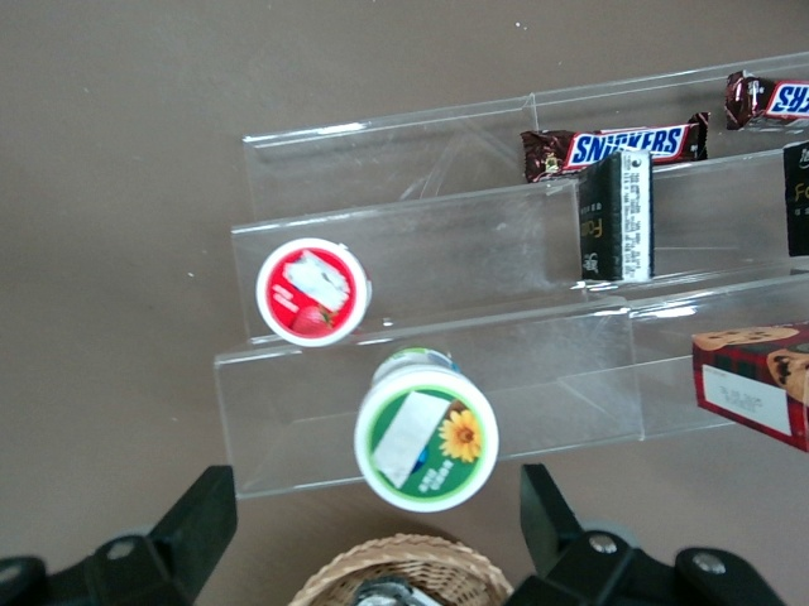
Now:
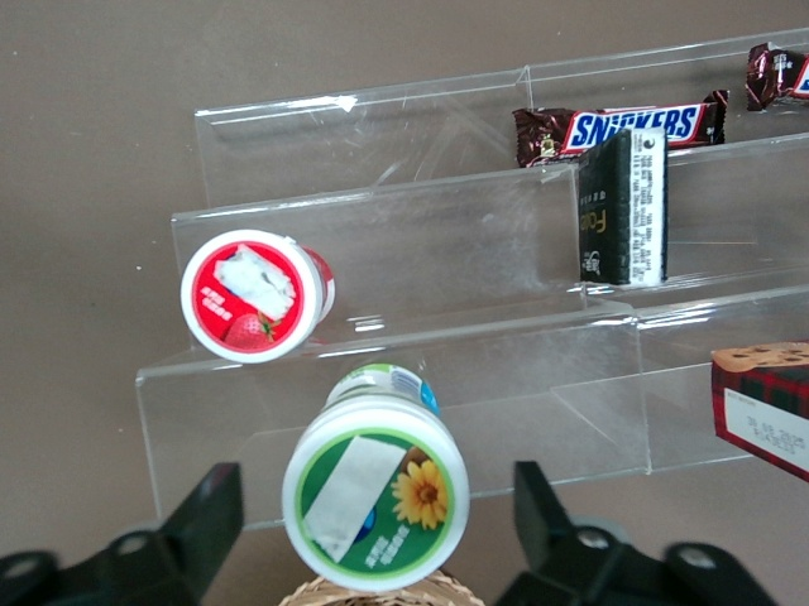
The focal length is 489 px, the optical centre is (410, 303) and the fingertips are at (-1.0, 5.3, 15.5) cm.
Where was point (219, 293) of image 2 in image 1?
[287, 290]
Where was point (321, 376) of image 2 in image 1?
[367, 360]
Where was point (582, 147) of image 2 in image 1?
[581, 163]
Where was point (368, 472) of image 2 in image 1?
[421, 419]
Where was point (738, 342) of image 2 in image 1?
[715, 328]
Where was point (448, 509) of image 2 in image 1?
[481, 447]
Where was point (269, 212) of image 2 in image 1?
[315, 224]
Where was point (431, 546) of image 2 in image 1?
[469, 476]
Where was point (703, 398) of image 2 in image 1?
[687, 376]
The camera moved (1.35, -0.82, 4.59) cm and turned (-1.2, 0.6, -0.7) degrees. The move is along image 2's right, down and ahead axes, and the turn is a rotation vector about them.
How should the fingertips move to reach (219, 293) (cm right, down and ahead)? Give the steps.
Same point in image 1: (287, 290)
Lens distortion: small
With the camera's turn undone = (287, 290) rotated by (1.2, -0.6, 0.7) degrees = (282, 278)
Parallax in x = 282 - 219 = 63 px
Pixels from centre = 282 - 410 = -128 px
Depth = (focal length * move right - pixels from centre * move ahead) / parallax = (489 * 1.35 - (-128) * 4.59) / 63 = (660.15 - (-587.52)) / 63 = 1247.67 / 63 = 19.8 cm
Right of the camera = (x - centre x) * depth / focal length = (219 - 410) * 19.8 / 489 = -7.7 cm
Down from the camera = (y - centre y) * depth / focal length = (293 - 303) * 19.8 / 489 = -0.4 cm
Offset = (right, down, depth) - fingertips = (-7.7, -0.4, 19.8) - (-1.0, 5.3, 15.5) = (-6.7, -5.7, 4.3) cm
Between the fingers? no
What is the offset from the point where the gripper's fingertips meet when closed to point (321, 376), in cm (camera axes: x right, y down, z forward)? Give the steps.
Same point in image 1: (367, 360)
Lens distortion: small
With the camera's turn undone = (367, 360) rotated by (1.2, -0.6, 0.7) degrees = (361, 349)
Parallax in x = 361 - 321 = 40 px
Pixels from centre = 361 - 410 = -49 px
Depth = (focal length * move right - pixels from centre * move ahead) / parallax = (489 * 1.35 - (-49) * 4.59) / 40 = (660.15 - (-224.91)) / 40 = 885.06 / 40 = 22.1 cm
Right of the camera = (x - centre x) * depth / focal length = (321 - 410) * 22.1 / 489 = -4.0 cm
Down from the camera = (y - centre y) * depth / focal length = (376 - 303) * 22.1 / 489 = 3.3 cm
Offset = (right, down, depth) - fingertips = (-4.0, 3.3, 22.1) - (-1.0, 5.3, 15.5) = (-3.0, -2.0, 6.6) cm
Between the fingers? no
